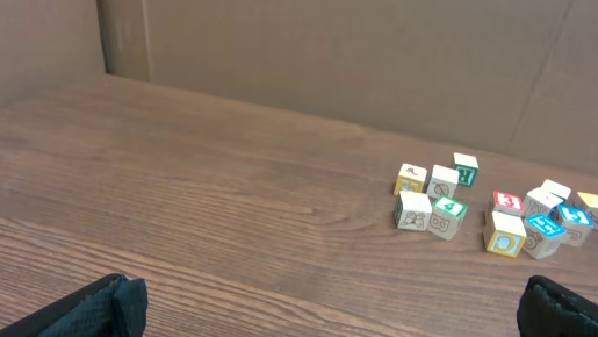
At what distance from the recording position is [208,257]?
0.336m

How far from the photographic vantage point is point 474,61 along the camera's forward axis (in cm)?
54.2

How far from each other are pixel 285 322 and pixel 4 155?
390mm

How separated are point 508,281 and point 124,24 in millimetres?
745

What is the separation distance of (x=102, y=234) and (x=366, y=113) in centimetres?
43.8

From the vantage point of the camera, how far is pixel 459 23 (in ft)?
1.725

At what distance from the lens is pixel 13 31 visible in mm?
580

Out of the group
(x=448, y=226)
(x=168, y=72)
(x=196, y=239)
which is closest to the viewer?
(x=196, y=239)

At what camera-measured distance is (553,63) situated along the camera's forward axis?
0.511 metres

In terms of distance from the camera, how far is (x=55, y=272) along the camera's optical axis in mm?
309

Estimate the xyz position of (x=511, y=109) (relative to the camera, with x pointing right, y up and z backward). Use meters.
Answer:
(0.326, 0.090, -0.558)

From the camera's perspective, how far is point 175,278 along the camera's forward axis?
1.030 feet

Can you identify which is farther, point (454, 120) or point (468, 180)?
point (454, 120)

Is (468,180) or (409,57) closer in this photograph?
(468,180)

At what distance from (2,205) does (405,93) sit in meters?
0.532

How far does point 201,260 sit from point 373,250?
15.9cm

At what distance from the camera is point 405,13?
0.543 meters

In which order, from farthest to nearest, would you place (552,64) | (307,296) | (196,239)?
(552,64) → (196,239) → (307,296)

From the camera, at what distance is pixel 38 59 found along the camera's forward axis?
2.073 ft

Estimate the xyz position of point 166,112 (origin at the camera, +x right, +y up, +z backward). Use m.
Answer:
(-0.204, 0.087, -0.593)

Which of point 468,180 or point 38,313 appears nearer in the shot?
point 38,313

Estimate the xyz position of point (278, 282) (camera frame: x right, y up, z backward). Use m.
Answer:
(-0.017, -0.095, -0.317)
